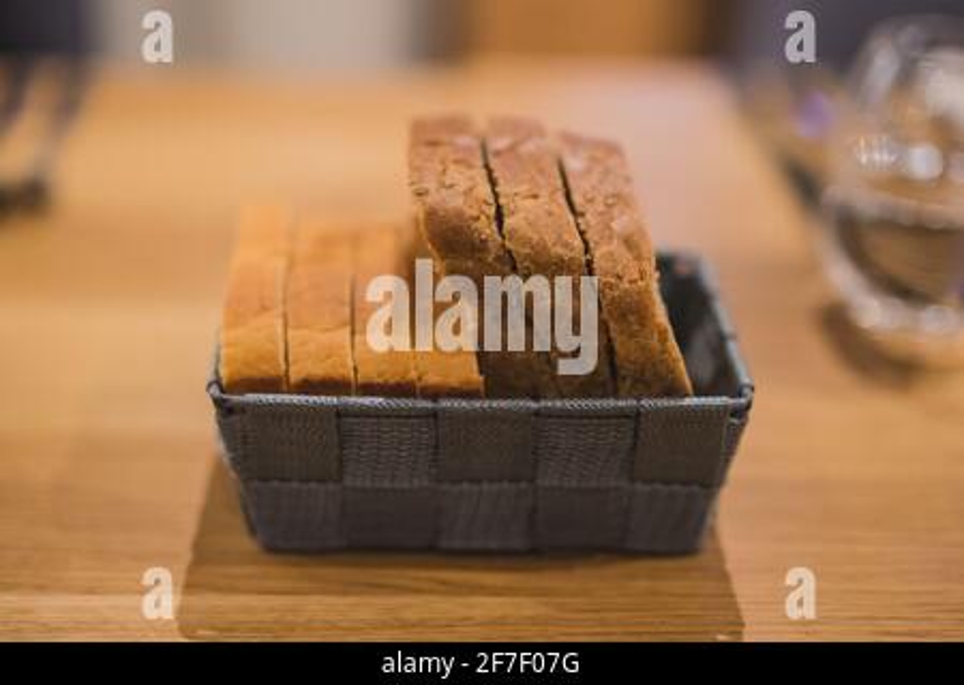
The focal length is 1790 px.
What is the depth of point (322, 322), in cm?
68.7
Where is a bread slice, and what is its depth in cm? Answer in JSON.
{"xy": [463, 227], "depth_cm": 65.6}
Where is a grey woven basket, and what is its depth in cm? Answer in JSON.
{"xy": [500, 457], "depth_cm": 67.1}
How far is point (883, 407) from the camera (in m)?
0.820
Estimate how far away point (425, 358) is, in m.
0.664
